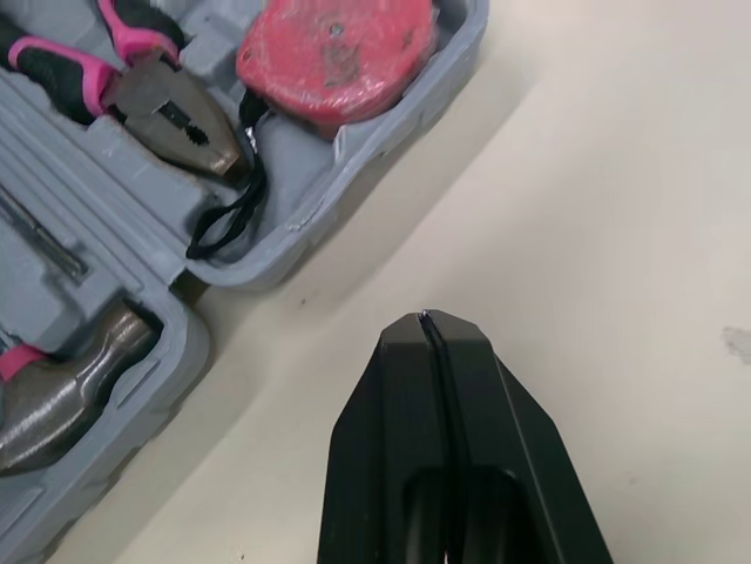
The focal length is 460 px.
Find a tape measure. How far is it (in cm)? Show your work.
Location: (333, 49)
Endpoints: (236, 68), (420, 68)
Span in the image = 420 - 236 = 184 px
Actual span ≈ 5.8 cm
Depth = focal length · actual span / span in the image = 460 · 5.8 / 184 = 14.5 cm
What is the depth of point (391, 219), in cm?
14.3
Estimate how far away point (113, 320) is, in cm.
13.1
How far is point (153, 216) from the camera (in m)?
0.14
